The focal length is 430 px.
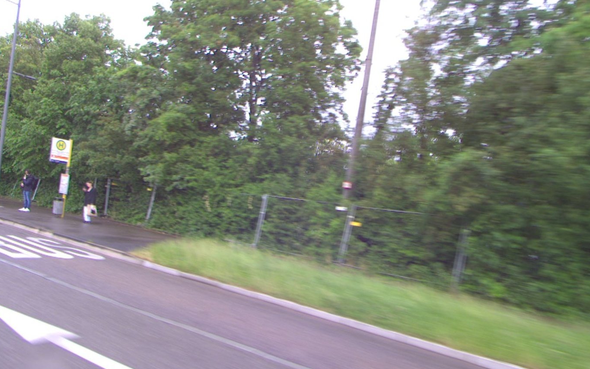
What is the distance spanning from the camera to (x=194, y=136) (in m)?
17.9

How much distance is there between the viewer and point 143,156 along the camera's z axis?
20.6 meters

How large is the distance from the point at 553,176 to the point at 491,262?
269 cm

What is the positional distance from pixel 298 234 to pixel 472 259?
8.50 meters

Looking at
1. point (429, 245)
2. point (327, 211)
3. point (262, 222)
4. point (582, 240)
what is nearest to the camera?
point (582, 240)

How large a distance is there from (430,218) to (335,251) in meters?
3.05

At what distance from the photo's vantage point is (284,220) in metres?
16.0

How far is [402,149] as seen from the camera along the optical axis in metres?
13.7

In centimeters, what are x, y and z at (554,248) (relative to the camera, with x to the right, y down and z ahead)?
(594, 140, 965)

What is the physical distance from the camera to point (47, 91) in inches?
968

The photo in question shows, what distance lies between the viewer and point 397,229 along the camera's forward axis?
42.3 feet

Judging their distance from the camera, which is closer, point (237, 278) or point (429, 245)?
point (237, 278)

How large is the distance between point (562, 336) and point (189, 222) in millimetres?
14239

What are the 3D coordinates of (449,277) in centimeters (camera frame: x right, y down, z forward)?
(385, 222, 1049)

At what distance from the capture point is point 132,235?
15.4 metres

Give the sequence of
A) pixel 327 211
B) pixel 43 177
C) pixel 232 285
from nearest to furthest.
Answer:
pixel 232 285
pixel 327 211
pixel 43 177

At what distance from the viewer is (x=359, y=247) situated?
1290 cm

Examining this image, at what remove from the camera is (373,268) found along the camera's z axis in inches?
475

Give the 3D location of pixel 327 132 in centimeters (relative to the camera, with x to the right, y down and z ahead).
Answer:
(129, -199, 1728)

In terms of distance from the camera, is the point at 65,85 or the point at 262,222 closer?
the point at 262,222

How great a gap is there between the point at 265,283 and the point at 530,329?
4696 mm

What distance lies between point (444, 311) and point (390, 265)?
5316 millimetres

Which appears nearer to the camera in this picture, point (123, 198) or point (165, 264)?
point (165, 264)
